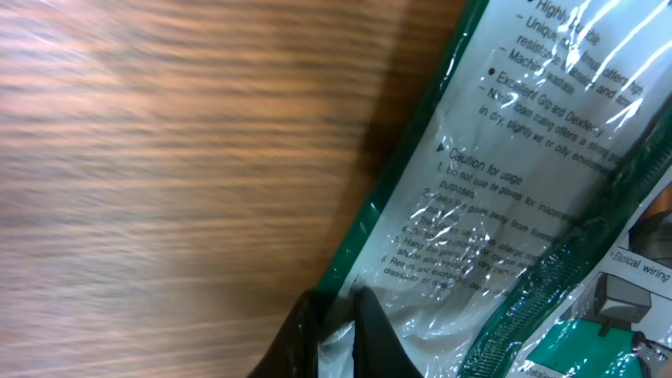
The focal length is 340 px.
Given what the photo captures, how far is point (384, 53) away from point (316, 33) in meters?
0.017

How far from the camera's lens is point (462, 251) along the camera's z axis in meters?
0.098

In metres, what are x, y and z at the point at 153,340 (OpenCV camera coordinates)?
(-0.050, 0.041, 0.092)

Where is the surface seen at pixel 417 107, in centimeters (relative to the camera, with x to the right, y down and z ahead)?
(2.0, -2.1, 8.5)

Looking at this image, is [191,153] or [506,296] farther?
[506,296]

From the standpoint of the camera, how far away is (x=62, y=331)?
85 mm

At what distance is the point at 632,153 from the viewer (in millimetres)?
100

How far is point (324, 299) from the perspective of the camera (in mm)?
86

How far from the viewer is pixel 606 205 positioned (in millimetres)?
104

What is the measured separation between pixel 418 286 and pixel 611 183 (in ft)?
0.218

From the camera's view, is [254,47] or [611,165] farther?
[611,165]

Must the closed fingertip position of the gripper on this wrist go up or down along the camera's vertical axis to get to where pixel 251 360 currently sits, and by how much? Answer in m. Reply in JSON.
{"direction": "down", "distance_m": 0.017}

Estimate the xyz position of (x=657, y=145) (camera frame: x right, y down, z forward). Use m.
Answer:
(0.094, -0.013, 0.099)

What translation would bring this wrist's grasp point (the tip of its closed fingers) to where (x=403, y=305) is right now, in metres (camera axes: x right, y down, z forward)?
(0.021, 0.001, 0.006)

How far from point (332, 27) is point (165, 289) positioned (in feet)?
0.250

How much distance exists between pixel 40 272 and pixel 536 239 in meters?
0.133

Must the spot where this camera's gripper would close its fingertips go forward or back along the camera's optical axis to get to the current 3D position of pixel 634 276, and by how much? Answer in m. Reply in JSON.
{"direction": "forward", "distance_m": 0.019}

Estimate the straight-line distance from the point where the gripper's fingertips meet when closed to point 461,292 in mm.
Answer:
40

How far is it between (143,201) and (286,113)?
39 mm

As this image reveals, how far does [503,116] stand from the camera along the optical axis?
3.45 inches

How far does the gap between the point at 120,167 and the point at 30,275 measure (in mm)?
34

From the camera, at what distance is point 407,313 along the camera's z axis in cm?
10.2

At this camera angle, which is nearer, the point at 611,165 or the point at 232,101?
the point at 232,101

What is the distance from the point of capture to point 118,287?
84 mm

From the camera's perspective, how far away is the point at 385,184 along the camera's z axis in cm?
8.9
